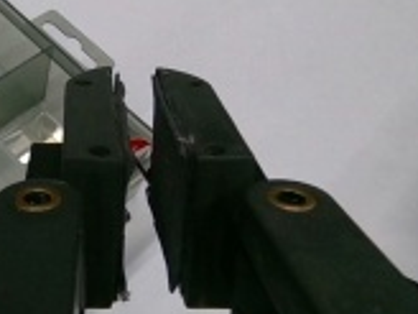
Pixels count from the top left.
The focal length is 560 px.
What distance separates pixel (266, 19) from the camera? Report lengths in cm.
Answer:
33.6 cm
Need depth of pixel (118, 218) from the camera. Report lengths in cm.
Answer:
8.1 cm
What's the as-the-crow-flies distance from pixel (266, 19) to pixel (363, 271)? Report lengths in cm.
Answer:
28.6 cm
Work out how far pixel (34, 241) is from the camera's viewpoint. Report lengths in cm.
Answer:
6.4 cm
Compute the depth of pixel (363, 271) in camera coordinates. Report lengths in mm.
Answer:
66 mm
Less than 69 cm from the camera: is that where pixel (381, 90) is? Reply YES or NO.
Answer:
YES
